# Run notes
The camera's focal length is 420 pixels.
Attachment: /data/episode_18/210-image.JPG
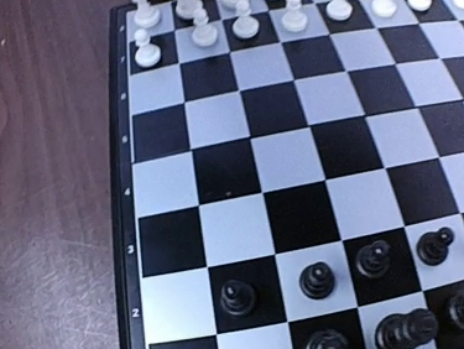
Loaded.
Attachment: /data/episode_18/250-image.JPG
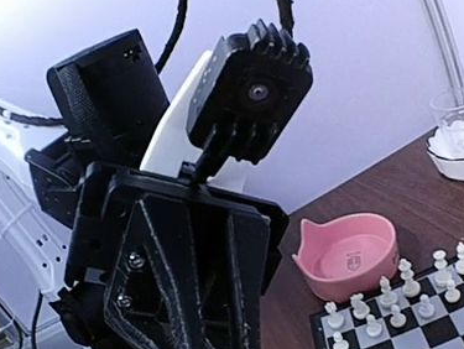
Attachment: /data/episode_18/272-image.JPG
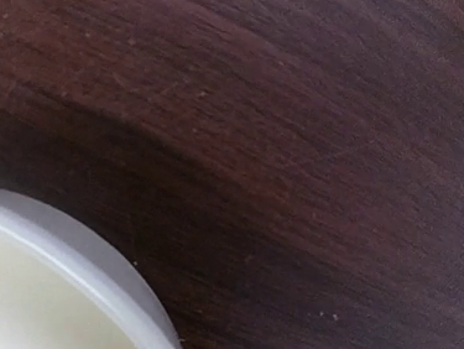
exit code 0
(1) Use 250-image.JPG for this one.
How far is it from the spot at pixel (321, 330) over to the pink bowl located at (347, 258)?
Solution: roughly 12.6 centimetres
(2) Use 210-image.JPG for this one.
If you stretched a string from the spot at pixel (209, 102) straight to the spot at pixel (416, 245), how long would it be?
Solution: roughly 13.3 centimetres
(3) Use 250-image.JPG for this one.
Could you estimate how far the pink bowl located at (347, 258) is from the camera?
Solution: roughly 52.3 centimetres
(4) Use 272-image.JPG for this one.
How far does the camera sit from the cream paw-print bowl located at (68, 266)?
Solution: roughly 6.4 centimetres
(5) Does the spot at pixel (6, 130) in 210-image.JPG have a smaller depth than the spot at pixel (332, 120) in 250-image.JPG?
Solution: yes
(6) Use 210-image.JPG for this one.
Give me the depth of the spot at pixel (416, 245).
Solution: roughly 18.1 centimetres
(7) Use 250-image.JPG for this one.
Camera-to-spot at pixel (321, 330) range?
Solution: roughly 42.5 centimetres
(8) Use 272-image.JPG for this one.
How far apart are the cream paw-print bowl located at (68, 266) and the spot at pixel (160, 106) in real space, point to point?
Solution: roughly 5.3 centimetres
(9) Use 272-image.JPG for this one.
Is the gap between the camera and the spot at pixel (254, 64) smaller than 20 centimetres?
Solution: yes
